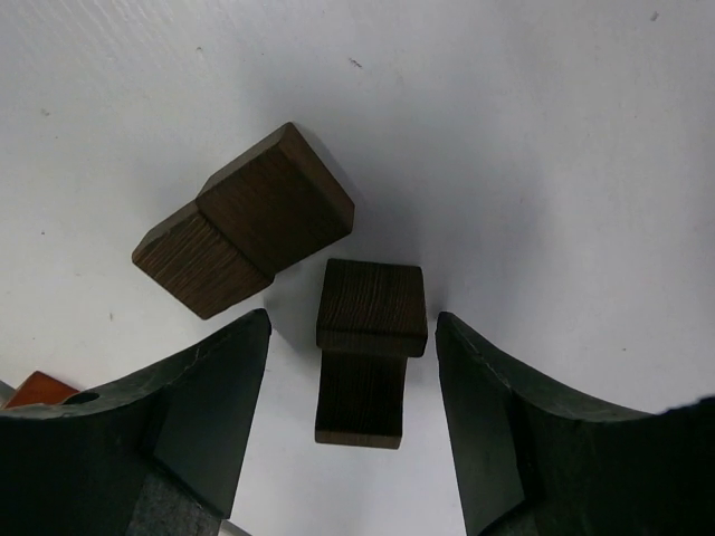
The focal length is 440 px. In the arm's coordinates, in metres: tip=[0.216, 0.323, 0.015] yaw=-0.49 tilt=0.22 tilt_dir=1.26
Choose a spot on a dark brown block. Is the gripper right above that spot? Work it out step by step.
Dark brown block: at (369, 336)
Where the gripper would land: (351, 313)
Gap right in the image: about 0.008 m
Gap up in the image: about 0.018 m, ignoring height (the point only appears below the landing spot because of the viewpoint)
Image right, in the arm's axes = (cos(yaw), sin(yaw)) = (cos(-0.49), sin(-0.49)) = (0.882, -0.471)
Image up, in the arm's axes = (-sin(yaw), cos(yaw)) = (0.471, 0.882)
Move = gap right * image right + gap up * image up = 0.008 * (0.882, -0.471) + 0.018 * (0.471, 0.882) = (0.016, 0.012) m
Goal = tip + move = (0.216, 0.323) + (0.016, 0.012) = (0.232, 0.335) m
Length of the move = sqrt(0.016^2 + 0.012^2) = 0.02000 m
Lined up (within 0.02 m)? 0.02000 >= 0.02, so no
